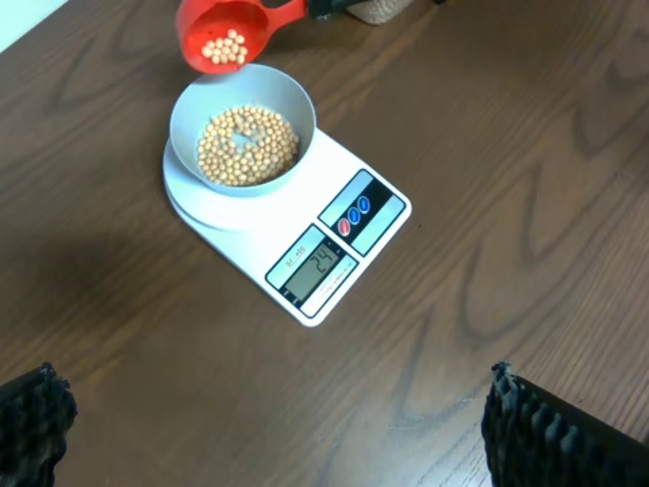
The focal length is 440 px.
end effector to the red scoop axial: 25.8 cm
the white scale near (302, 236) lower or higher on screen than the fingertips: higher
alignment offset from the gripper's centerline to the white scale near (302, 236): right by 1.9 cm / down by 9.5 cm
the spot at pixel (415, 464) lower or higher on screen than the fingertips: lower
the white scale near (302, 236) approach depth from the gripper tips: 28.6 cm
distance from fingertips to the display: 28.9 cm
